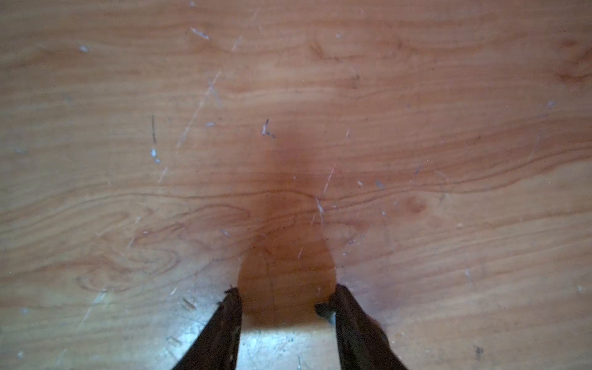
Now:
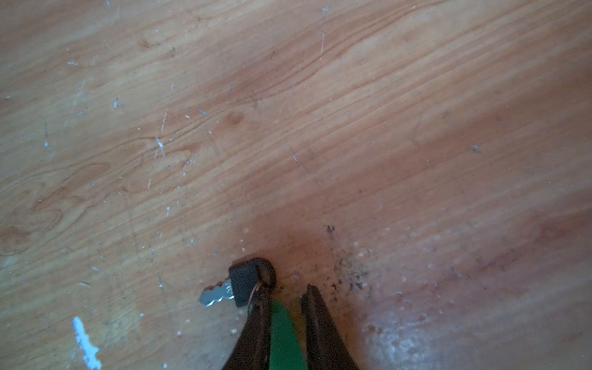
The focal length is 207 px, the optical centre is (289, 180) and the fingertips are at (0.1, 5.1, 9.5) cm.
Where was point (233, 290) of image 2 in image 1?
out of view
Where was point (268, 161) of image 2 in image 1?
[440, 267]
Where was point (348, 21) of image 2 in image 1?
[569, 131]
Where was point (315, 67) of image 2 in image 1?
[518, 175]
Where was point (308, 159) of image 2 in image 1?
[479, 277]
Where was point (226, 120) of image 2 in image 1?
[405, 204]
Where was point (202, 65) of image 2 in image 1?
[391, 118]
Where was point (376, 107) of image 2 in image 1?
[559, 244]
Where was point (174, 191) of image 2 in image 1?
[330, 271]
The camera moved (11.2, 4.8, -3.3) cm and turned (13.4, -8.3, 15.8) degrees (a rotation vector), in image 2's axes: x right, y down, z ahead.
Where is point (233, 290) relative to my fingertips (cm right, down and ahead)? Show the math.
Same point in image 1: out of view, so can't triangulate
Depth ≈ 10.1 cm
Right of the camera ≈ -2.7 cm
Down from the camera ≈ 5.0 cm
Offset = (right, down, depth) - fingertips = (-2.7, 5.0, 10.1) - (0.1, 5.1, 9.5) = (-2.8, -0.1, 0.6) cm
If I closed now, would that point be between the fingertips? maybe
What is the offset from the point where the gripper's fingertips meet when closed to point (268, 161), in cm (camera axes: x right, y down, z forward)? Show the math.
Same point in image 1: (440, 267)
Lens distortion: small
With the camera's turn undone = (440, 267) rotated by (-13.4, 8.3, -15.8) degrees = (548, 285)
Disparity in x = 548 - 268 = 280 px
Pixels from centre = 548 - 289 = 259 px
Depth = (focal length × move right - pixels from centre × move ahead) / disparity = (207 × 11.2 - 259 × (-3.3)) / 280 = (2318.4 - (-854.7)) / 280 = 3173.1 / 280 = 11.3 cm
Right of the camera = (x - centre x) × depth / focal length = (268 - 289) × 11.3 / 207 = -1.1 cm
Down from the camera = (y - centre y) × depth / focal length = (161 - 180) × 11.3 / 207 = -1.0 cm
Offset = (right, down, depth) - fingertips = (-1.1, -1.0, 11.3) - (0.1, 5.1, 9.5) = (-1.2, -6.1, 1.8) cm
If I closed now, would that point be between the fingertips? no
